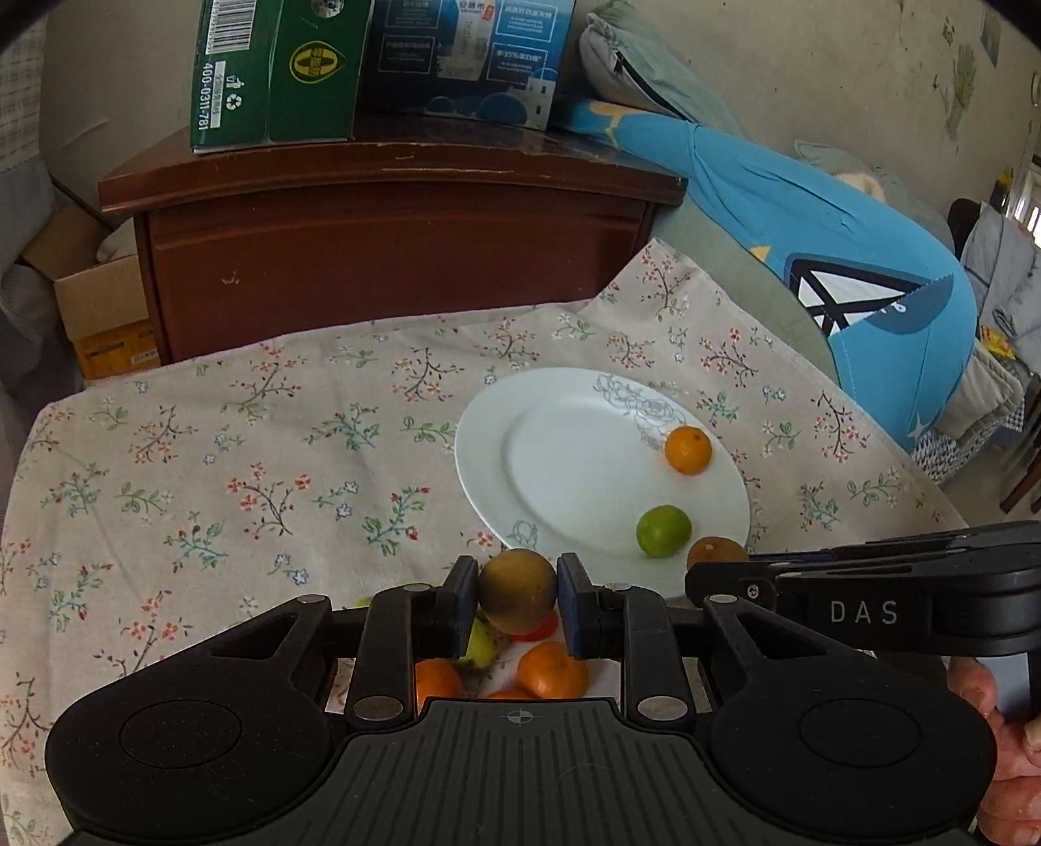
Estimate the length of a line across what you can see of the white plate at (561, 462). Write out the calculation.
True size ≈ 20.5 cm
Edges: (462, 417), (746, 539)
Apparent size = sqrt((746 - 462)^2 + (539 - 417)^2) = 309 px
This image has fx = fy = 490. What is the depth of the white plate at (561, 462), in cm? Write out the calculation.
Depth = focal length * true size / apparent size = 490 * 20.5 / 309 = 32.5 cm
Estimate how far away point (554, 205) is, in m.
0.382
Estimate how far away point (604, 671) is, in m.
0.223
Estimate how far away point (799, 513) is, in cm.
33.0
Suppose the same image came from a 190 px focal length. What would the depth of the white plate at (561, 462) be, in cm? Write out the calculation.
Depth = focal length * true size / apparent size = 190 * 20.5 / 309 = 12.6 cm
